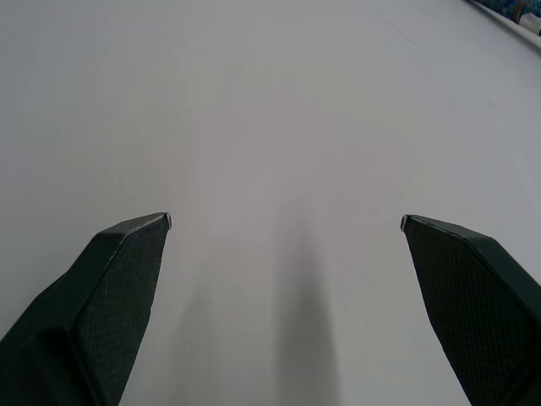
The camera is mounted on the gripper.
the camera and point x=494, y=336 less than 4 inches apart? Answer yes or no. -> yes
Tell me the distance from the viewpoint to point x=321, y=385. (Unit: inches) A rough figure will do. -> about 5 inches
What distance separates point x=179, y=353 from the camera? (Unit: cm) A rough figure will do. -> about 11 centimeters
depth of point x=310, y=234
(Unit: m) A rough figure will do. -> about 0.15 meters
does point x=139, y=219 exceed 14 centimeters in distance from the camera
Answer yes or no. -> no
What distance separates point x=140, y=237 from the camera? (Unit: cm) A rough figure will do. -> about 8 centimeters
